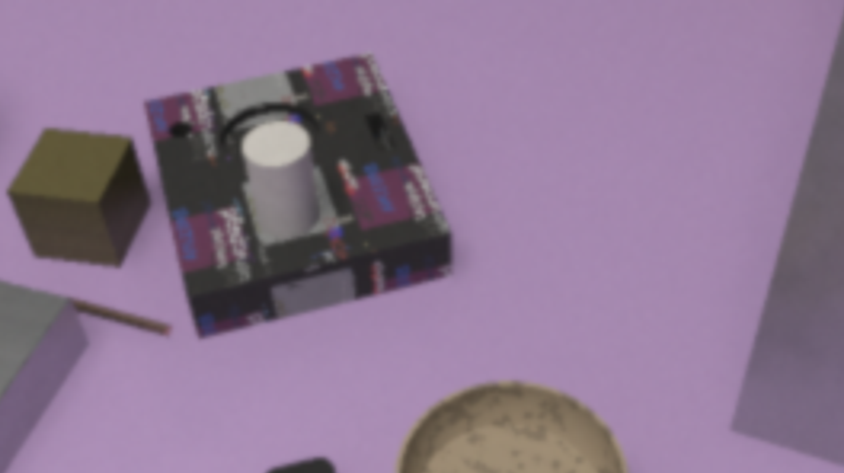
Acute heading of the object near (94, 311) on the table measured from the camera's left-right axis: 20°
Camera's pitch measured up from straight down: 44°
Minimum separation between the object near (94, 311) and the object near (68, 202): 1.4 cm
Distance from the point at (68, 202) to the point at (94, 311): 3.1 cm
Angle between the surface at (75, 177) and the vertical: 90°
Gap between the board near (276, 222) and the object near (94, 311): 0.6 cm
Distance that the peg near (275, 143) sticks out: 2.7 cm
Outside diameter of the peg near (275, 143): 1.7 cm
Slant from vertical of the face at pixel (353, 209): 90°
